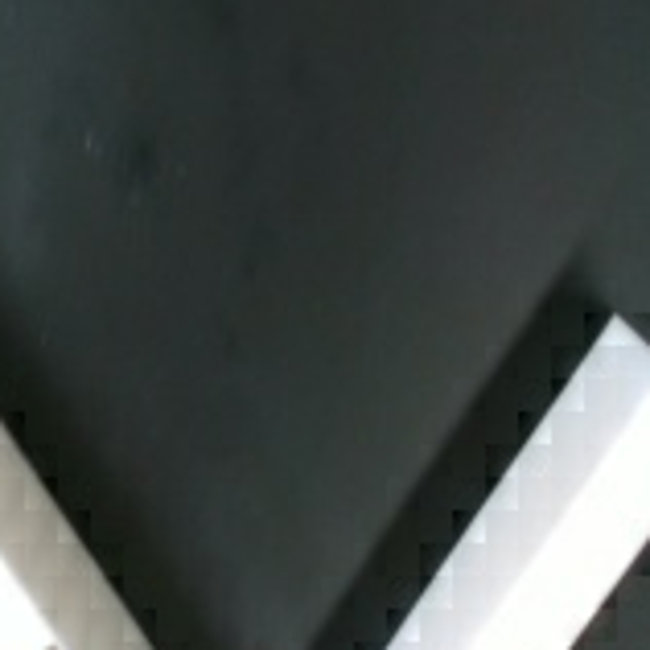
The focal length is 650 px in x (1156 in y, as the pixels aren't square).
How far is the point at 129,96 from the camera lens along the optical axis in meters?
0.19

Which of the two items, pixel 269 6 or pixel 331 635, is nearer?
pixel 269 6

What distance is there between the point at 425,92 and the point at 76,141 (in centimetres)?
10.3

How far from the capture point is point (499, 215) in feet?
0.66

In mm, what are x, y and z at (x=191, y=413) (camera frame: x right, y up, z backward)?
(-42, -16, -203)

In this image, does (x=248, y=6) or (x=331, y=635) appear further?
(x=331, y=635)

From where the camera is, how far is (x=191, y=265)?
0.644 ft

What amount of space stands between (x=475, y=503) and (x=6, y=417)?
151 millimetres

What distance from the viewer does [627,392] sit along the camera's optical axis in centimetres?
18.8

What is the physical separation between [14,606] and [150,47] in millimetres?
97

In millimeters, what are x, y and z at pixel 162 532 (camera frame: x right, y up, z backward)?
(-53, -38, -208)

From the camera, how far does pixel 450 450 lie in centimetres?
21.2

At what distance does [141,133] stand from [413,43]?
80 mm

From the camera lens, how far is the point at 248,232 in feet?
0.64

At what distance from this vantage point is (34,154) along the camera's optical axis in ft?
0.62

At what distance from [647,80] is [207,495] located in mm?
151

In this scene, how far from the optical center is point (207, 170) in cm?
19.2

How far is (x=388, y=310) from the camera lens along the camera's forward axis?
8.00 inches

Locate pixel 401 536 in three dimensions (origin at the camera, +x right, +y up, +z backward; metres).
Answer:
(0.025, -0.040, -0.215)
